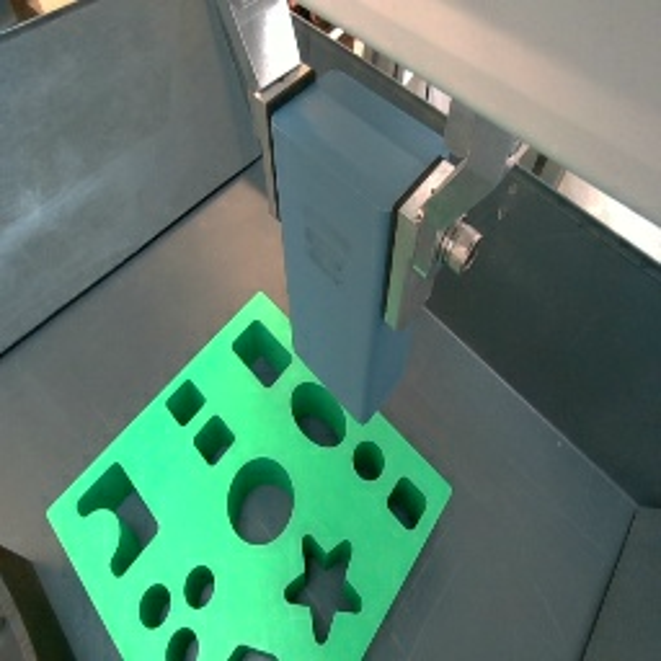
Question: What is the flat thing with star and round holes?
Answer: It is a green shape-sorting board with cutouts.

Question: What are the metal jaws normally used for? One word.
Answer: Gripping

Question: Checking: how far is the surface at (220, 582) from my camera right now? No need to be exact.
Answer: 0.29 meters

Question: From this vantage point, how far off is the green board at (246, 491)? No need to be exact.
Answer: 0.36 meters

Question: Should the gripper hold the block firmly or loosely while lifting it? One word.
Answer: Firmly

